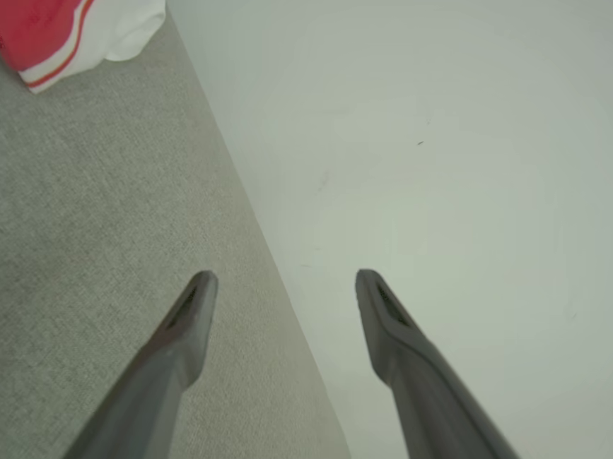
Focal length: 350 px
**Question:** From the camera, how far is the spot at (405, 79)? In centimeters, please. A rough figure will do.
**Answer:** About 50cm from the camera.

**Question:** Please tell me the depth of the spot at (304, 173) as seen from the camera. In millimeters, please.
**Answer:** 576mm or so.

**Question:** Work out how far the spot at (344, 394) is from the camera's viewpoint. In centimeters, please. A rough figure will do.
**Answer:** Maybe 89cm.

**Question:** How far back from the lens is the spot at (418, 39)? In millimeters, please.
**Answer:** 472mm.

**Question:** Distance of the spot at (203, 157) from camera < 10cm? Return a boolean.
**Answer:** False

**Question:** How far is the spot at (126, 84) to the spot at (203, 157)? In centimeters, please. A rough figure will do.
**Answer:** Straight line: 9cm.

